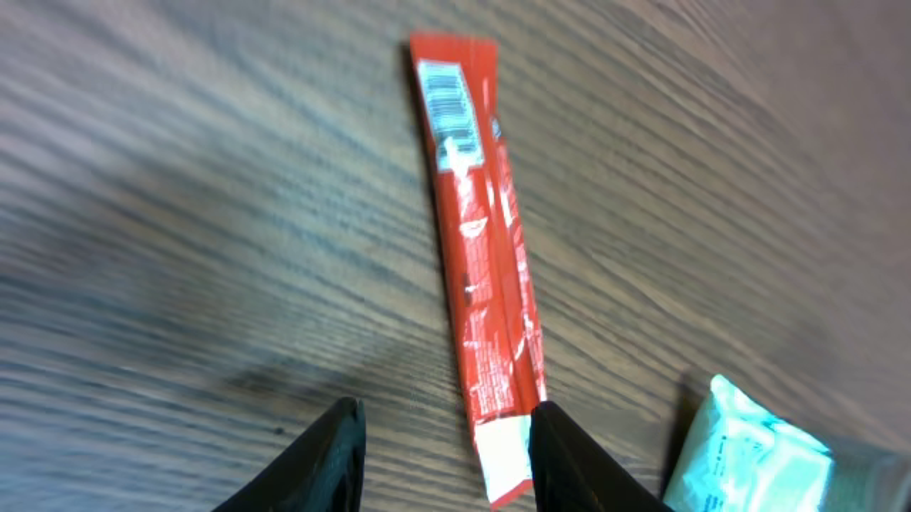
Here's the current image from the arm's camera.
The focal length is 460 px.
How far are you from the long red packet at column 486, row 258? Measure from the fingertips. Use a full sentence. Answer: The long red packet at column 486, row 258 is located 6.3 centimetres from the end effector's fingertips.
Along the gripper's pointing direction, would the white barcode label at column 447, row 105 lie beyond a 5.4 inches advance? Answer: no
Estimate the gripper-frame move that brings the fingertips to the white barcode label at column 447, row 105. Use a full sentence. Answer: Measured from the fingertips in the gripper's frame, the white barcode label at column 447, row 105 lies 0.2 centimetres left, 5.4 centimetres up and 7.3 centimetres forward.
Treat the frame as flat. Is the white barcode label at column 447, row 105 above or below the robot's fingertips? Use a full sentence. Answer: In the frame, the white barcode label at column 447, row 105 is above the robot's fingertips.
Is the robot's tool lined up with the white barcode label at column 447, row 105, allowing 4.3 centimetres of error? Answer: no
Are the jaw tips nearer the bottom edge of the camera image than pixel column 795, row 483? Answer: No.
